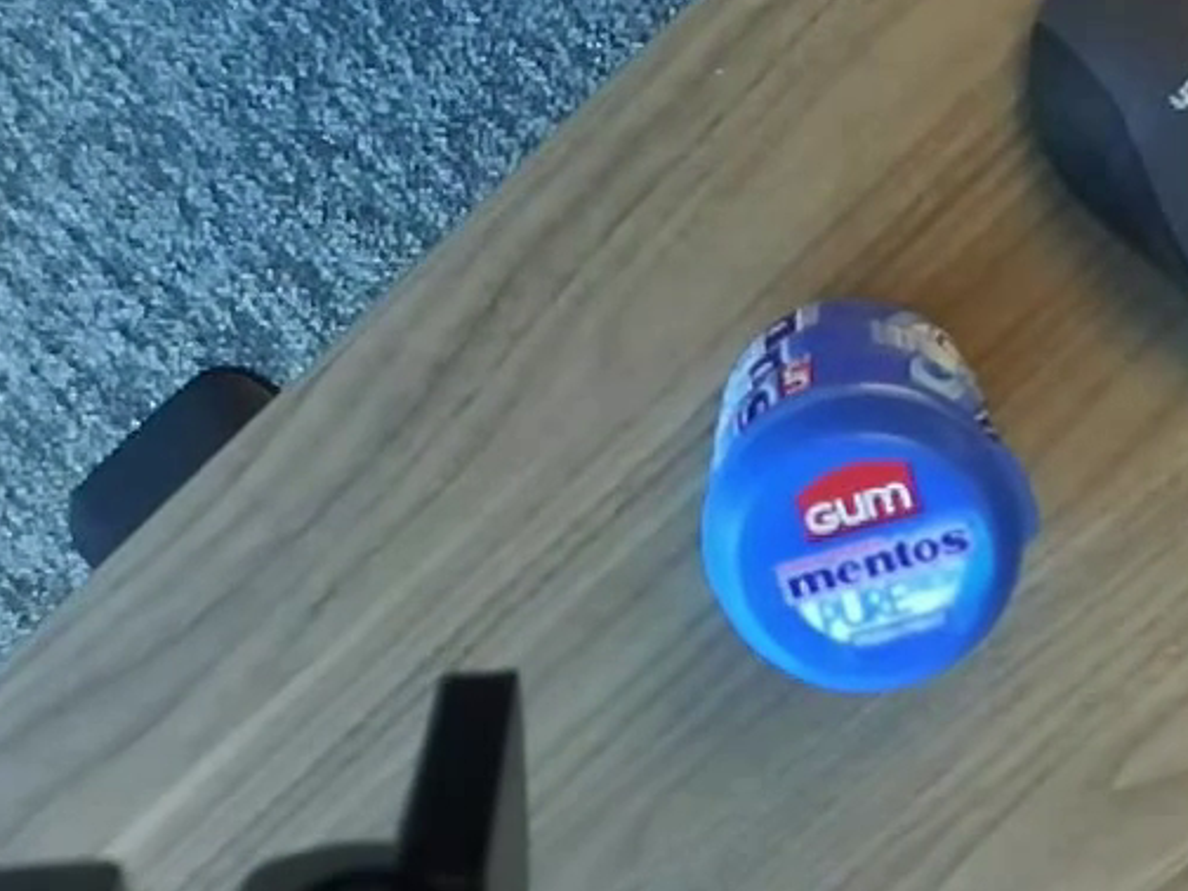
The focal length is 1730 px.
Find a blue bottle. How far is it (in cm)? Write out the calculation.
Position in the image: (873, 507)
Edge pixels: (707, 573), (990, 427)
Apparent size = √((990 − 707)² + (573 − 427)²) = 318 px
Actual size ≈ 5.5 cm
Depth = focal length × actual size ÷ apparent size = 1730 × 5.5 ÷ 318 = 29.9 cm
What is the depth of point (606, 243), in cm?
37.9
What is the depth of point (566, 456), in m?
0.395
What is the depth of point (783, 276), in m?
0.378
